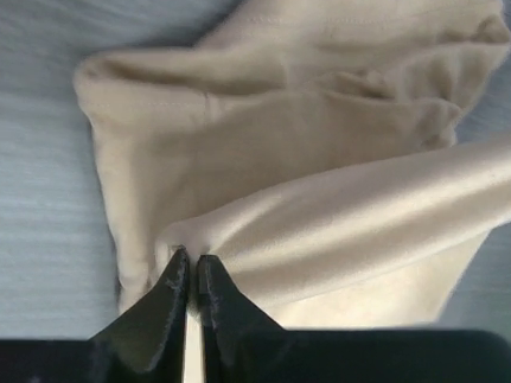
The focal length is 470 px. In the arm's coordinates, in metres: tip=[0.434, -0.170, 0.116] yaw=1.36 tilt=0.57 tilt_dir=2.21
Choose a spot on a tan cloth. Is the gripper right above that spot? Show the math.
Tan cloth: pixel (264, 147)
Going straight down, the gripper lands at: (127, 167)
Gap right in the picture ≈ 0.072 m
Gap up in the picture ≈ 0.001 m
Picture right, in the arm's axes = (cos(yaw), sin(yaw)) = (cos(1.36), sin(1.36)) = (0.209, 0.978)
Picture up, in the arm's axes = (-sin(yaw), cos(yaw)) = (-0.978, 0.209)
Move = gap right * picture right + gap up * picture up = 0.072 * (0.209, 0.978) + 0.001 * (-0.978, 0.209) = (0.014, 0.071) m
Goal = tip + move = (0.434, -0.170) + (0.014, 0.071) = (0.448, -0.099) m
Length of the move = sqrt(0.014^2 + 0.071^2) = 0.072 m
Lined up (within 0.02 m)? 0.072 >= 0.02, so no
